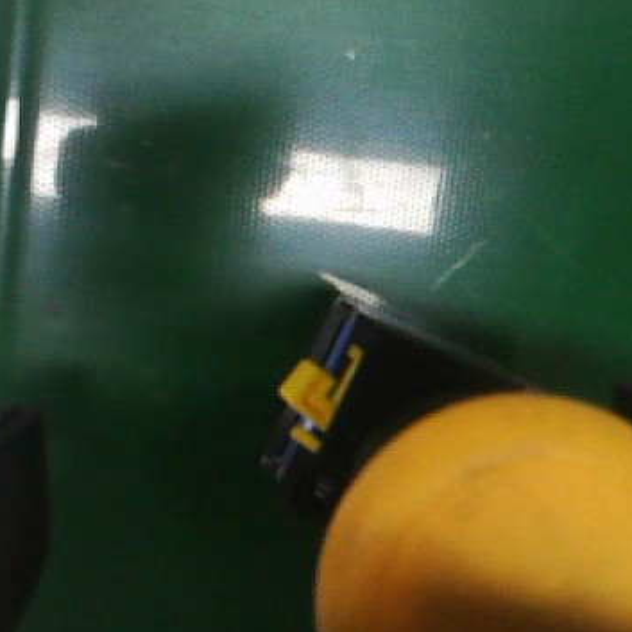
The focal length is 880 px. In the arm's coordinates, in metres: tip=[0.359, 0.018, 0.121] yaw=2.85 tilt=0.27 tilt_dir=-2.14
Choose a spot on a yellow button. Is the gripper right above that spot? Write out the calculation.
Yellow button: pixel (512, 563)
Spot straight below the gripper: (324, 511)
Error right in the image ≈ 0.014 m
Error up in the image ≈ 0.007 m, ignoring height (the point only appears below the landing spot because of the viewpoint)
Image right, in the arm's axes = (cos(yaw), sin(yaw)) = (cos(2.85), sin(2.85)) = (-0.958, 0.287)
Image up, in the arm's axes = (-sin(yaw), cos(yaw)) = (-0.287, -0.958)
Move = error right · image right + error up · image up = 0.014 · (-0.958, 0.287) + 0.007 · (-0.287, -0.958) = (-0.015, -0.003) m
Target = tip + move = (0.359, 0.018) + (-0.015, -0.003) = (0.344, 0.015) m
Length of the move = √((-0.015)² + (-0.003)²) = 0.015 m
Lined up (within 0.02 m)? 0.015 < 0.02, so yes
